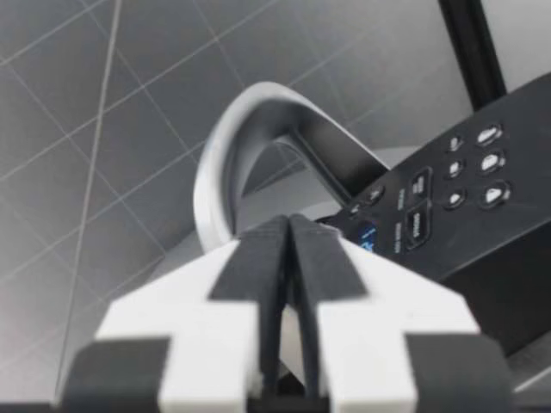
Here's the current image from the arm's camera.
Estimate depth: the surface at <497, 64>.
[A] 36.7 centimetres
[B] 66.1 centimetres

A

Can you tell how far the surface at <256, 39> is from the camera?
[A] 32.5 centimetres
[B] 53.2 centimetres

A

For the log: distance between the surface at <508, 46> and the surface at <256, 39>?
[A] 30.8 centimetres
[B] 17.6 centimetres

B

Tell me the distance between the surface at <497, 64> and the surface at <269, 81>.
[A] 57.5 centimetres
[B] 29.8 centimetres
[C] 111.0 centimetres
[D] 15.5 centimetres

D

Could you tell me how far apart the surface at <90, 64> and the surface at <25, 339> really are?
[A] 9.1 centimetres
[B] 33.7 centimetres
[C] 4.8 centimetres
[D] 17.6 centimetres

D

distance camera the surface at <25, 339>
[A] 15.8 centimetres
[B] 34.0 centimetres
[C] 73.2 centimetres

B

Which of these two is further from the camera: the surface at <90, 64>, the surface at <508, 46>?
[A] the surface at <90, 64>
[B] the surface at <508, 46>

B

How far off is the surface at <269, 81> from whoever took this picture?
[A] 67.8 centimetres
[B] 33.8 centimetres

B

